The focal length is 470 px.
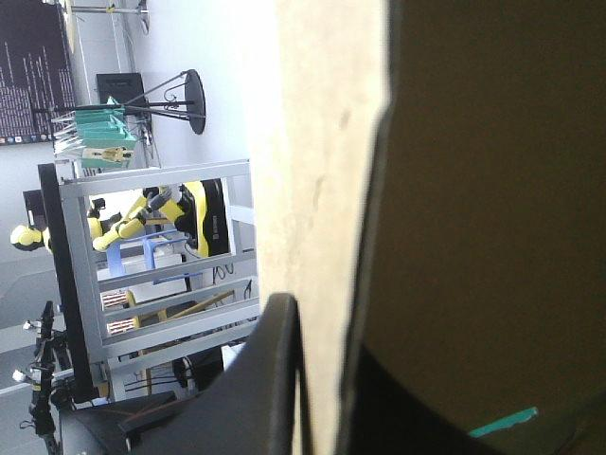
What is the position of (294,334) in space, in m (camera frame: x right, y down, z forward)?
(-0.001, 0.027, 0.099)

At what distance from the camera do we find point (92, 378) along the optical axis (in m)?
2.108

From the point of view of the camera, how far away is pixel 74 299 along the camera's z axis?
6.673 feet

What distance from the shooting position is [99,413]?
6.041 ft

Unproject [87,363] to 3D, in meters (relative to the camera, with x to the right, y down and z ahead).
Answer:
(-0.932, 0.703, 2.084)

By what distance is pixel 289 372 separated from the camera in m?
0.084

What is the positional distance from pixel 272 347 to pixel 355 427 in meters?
0.028

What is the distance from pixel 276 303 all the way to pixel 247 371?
0.028 metres

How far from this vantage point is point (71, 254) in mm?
2036

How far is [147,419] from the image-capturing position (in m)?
1.589

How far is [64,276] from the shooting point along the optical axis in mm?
2006

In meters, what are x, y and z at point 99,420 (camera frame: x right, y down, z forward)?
(-0.759, 0.824, 1.802)

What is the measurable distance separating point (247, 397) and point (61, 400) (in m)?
2.475

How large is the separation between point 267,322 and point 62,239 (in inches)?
84.30

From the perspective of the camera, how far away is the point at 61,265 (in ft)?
6.544

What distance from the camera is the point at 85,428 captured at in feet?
5.867
